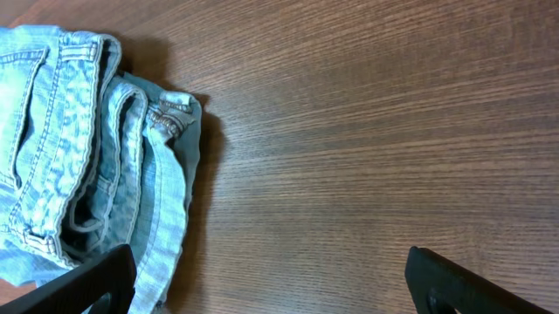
viewer distance to the surface at (58, 198) = 21.5cm.
d(the surface at (345, 93), the surface at (97, 86)) = 18.3cm.
shallower of the surface at (403, 159) and the surface at (197, 211) = The surface at (403, 159).
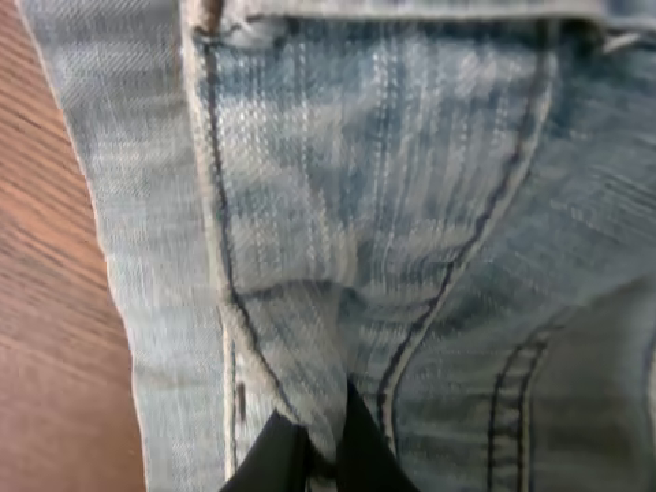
viewer distance to the surface at (60, 339) = 12.5cm.
d(the surface at (242, 410), the surface at (634, 472)) = 13.4cm.
shallower of the surface at (242, 410) and the surface at (634, 472) = The surface at (242, 410).
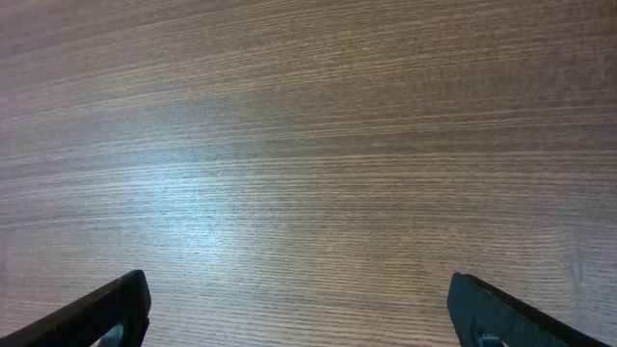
viewer distance to the surface at (304, 132) = 22.7cm.
d(the surface at (38, 91), the surface at (282, 207)) = 28.8cm.
shallower of the surface at (38, 91) and the surface at (599, 33) = The surface at (599, 33).
